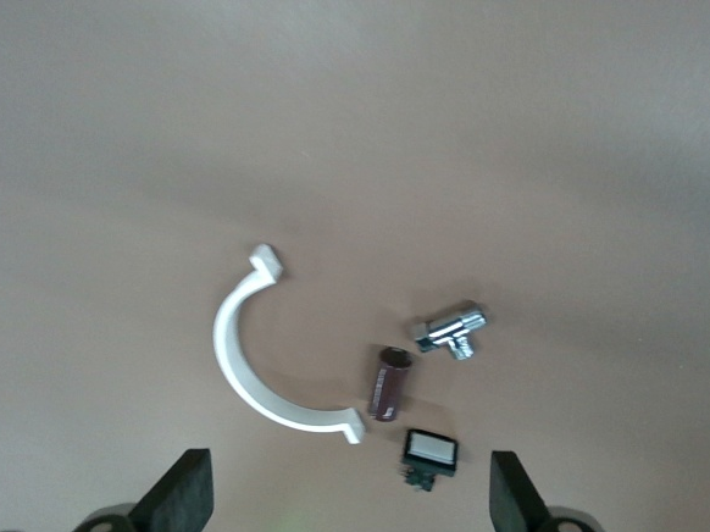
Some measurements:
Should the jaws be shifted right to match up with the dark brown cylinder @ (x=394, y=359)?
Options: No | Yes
Yes
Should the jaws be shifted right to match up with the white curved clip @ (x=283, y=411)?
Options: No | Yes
No
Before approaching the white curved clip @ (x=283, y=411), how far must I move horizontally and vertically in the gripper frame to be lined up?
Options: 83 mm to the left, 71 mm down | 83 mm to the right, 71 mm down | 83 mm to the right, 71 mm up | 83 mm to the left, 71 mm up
83 mm to the left, 71 mm down
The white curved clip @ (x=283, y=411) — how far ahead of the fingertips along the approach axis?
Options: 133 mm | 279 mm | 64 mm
279 mm
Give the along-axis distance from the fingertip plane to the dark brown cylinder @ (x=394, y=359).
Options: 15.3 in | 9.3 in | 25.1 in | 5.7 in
9.3 in
